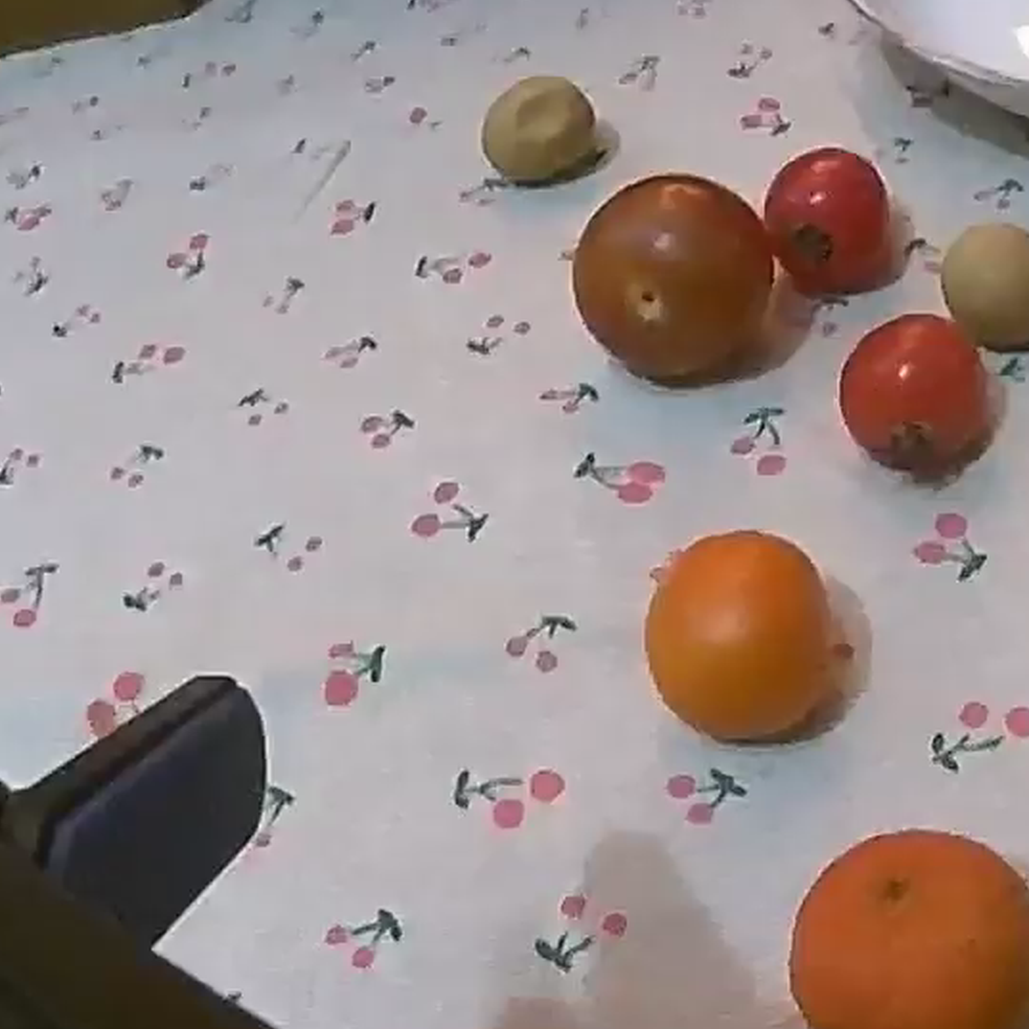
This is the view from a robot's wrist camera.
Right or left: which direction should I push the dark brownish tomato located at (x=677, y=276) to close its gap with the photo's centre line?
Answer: Left.
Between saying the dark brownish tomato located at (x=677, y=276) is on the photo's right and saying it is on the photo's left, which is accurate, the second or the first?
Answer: The first.
